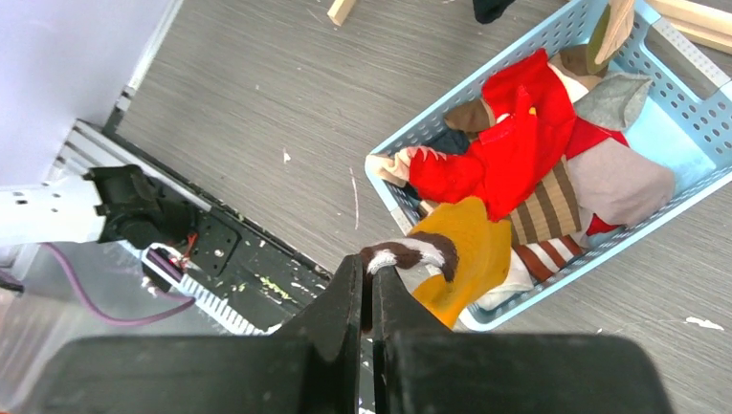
pixel [675, 122] range from camera	406 millimetres
pixel [130, 200] range from camera	474 millimetres
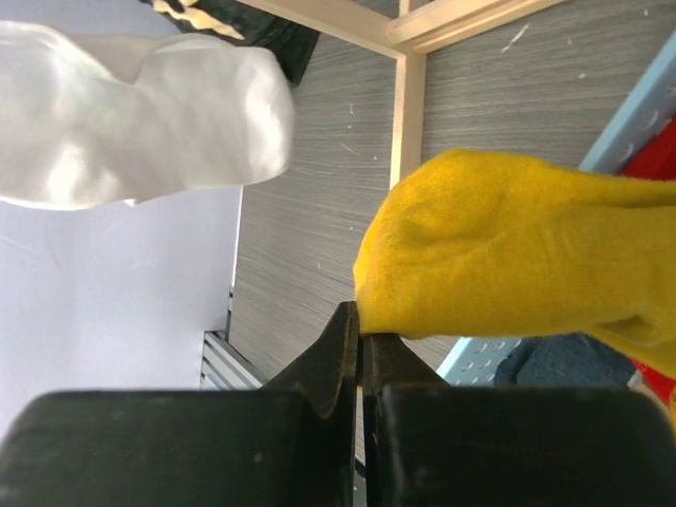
pixel [523, 139] range from camera	299 millimetres
pixel [34, 228] range from camera	621 millimetres
